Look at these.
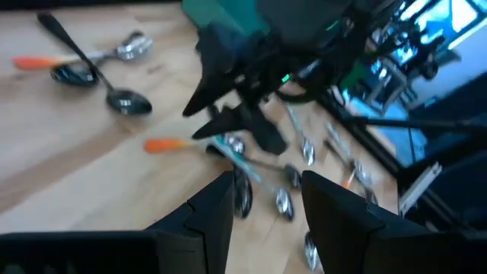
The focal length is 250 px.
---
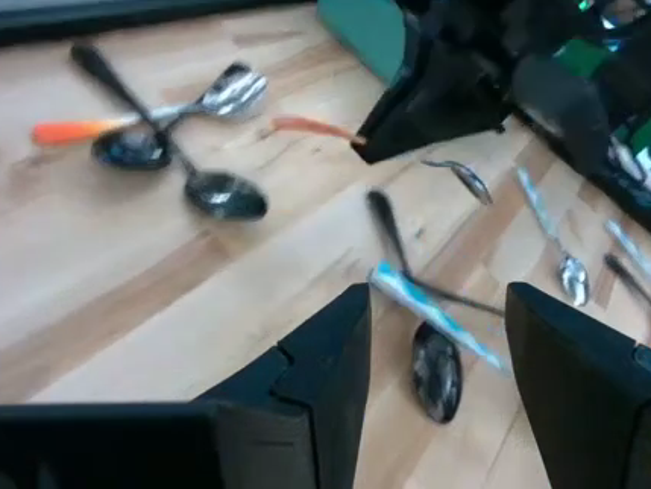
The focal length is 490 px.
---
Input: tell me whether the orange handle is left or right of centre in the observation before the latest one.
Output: left
